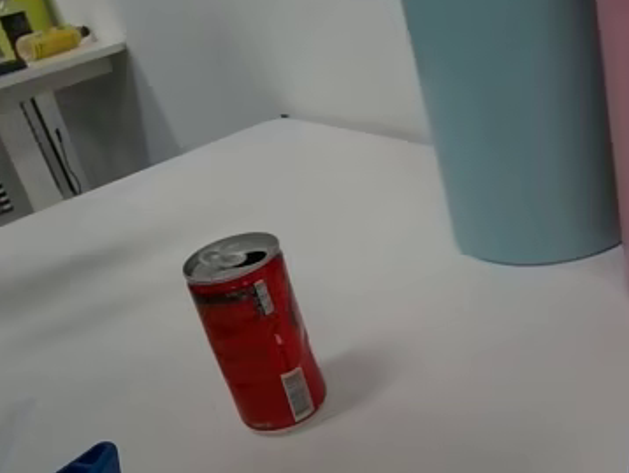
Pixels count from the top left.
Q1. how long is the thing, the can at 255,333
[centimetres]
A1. ~11.0 centimetres

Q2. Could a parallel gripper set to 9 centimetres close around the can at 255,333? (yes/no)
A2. Yes

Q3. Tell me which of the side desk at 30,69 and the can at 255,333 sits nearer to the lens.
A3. The can

